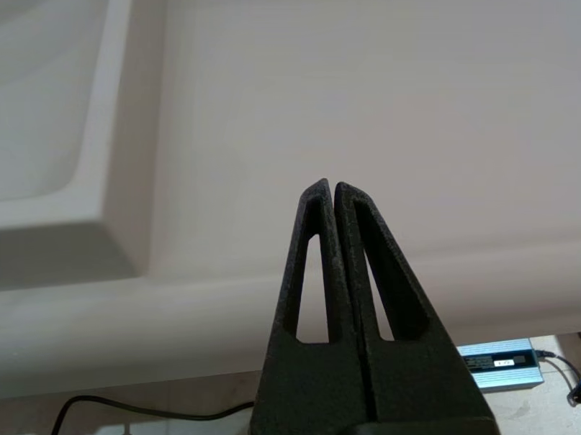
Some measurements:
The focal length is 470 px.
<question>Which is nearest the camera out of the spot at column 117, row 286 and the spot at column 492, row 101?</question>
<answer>the spot at column 117, row 286</answer>
